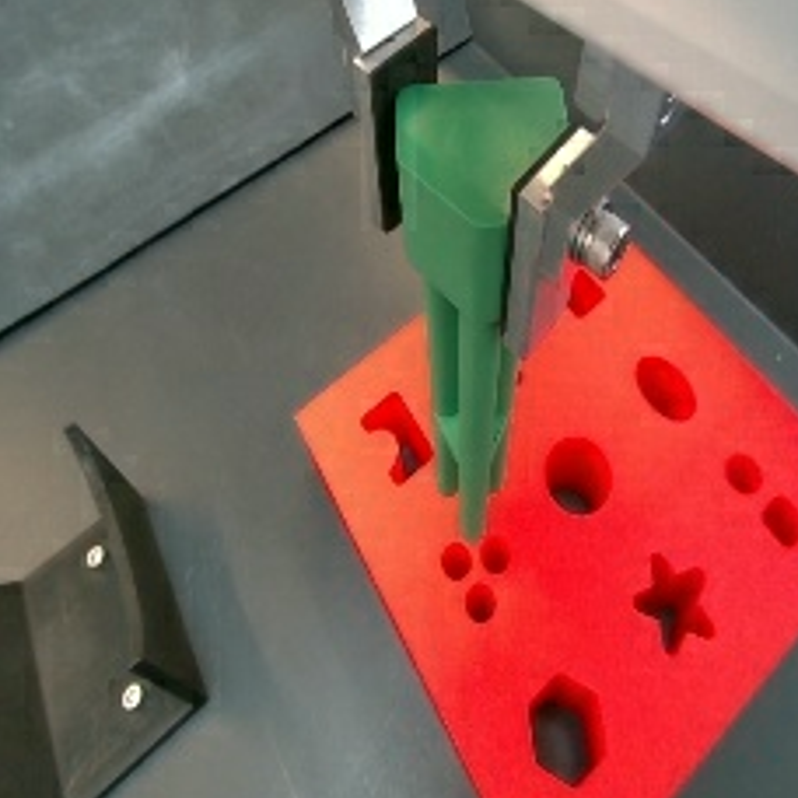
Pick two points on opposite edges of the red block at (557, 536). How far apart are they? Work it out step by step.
Actual span ≈ 22.7 cm
Edges: (417, 671), (742, 358)
Span in pixels = √((742 − 417)² + (671 − 358)²) = 451 px
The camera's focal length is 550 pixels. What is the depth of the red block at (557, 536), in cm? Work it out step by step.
Distance = focal length × actual span ÷ span in pixels = 550 × 22.7 ÷ 451 = 27.7 cm
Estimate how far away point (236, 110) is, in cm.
47.7
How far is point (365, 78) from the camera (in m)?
0.123
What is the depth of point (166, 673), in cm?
26.5
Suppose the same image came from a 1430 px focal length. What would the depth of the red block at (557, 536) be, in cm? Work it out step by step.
Distance = focal length × actual span ÷ span in pixels = 1430 × 22.7 ÷ 451 = 72.0 cm
